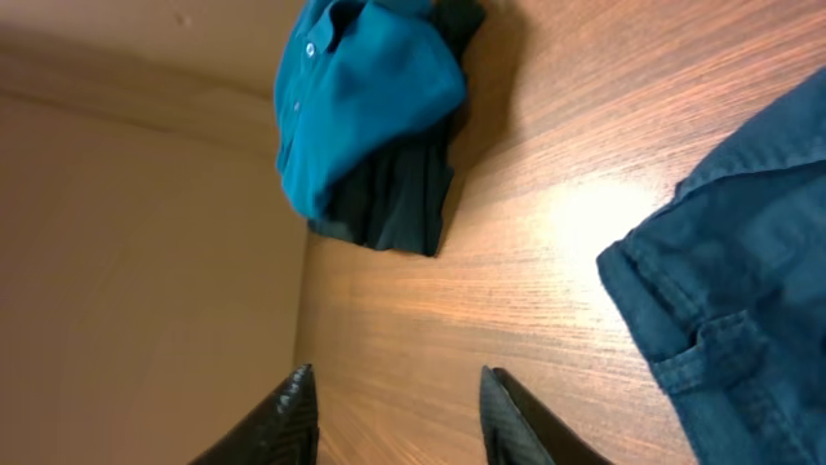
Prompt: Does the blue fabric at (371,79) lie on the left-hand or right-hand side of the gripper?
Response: Left.

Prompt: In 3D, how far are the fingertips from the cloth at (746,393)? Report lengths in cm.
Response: 15.2cm.

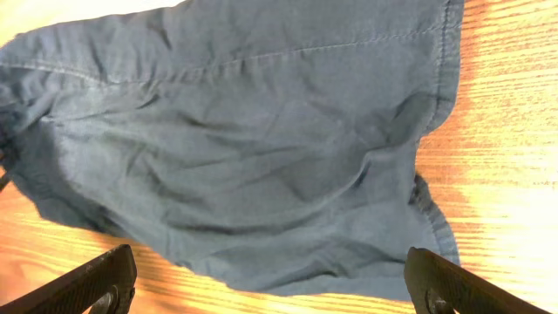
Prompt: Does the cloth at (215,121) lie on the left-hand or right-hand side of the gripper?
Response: Left.

